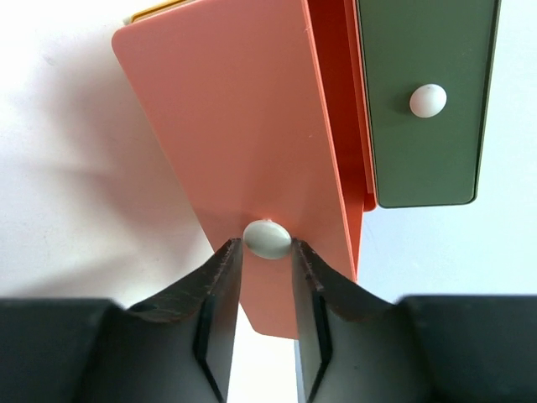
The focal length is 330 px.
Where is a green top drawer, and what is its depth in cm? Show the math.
Pixel: (424, 101)
Edges: (368, 103), (486, 103)
Size in the image = 486 - 368 = 118 px
Physical size: about 7.1 cm
Depth = focal length * physical size / size in the image = 330 * 7.1 / 118 = 19.9 cm
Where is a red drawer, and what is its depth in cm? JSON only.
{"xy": [244, 126], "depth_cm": 11.7}
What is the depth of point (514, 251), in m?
0.494
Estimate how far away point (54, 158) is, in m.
0.161
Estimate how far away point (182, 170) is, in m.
0.139
